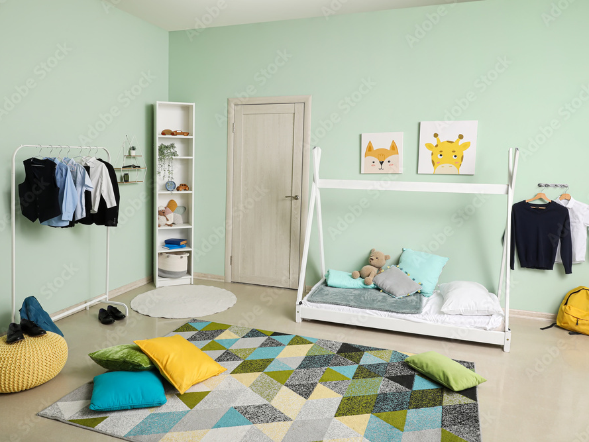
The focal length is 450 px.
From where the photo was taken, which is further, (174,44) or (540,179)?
(174,44)

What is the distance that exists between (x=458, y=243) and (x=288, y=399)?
2379 mm

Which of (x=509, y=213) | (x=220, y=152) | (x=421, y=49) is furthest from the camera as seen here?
(x=220, y=152)

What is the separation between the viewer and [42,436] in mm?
2199

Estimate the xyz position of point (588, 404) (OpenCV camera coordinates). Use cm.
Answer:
(172, 107, 264)

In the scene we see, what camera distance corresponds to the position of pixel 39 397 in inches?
100

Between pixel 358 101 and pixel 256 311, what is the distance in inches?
88.0

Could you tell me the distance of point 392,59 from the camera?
423 cm

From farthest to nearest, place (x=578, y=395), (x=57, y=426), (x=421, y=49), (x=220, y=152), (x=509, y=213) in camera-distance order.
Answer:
(x=220, y=152), (x=421, y=49), (x=509, y=213), (x=578, y=395), (x=57, y=426)

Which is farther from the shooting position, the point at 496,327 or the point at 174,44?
the point at 174,44

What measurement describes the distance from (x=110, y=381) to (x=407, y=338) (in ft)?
7.14

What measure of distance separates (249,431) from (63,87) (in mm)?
3052

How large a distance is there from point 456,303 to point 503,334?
390mm

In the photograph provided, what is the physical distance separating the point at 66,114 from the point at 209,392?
2.57m

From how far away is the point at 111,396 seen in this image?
2421mm

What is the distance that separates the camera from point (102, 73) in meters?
4.08

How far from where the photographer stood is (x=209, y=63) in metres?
4.86

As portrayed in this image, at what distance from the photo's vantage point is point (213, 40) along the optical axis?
4.81 metres

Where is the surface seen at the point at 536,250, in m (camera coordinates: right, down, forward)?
(2.11, 0.26, 3.95)

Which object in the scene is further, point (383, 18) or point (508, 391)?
point (383, 18)

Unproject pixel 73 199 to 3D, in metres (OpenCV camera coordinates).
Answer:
(-1.63, -0.16, 3.31)

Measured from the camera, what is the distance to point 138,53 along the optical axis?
454 centimetres

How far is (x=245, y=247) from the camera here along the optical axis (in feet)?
16.2
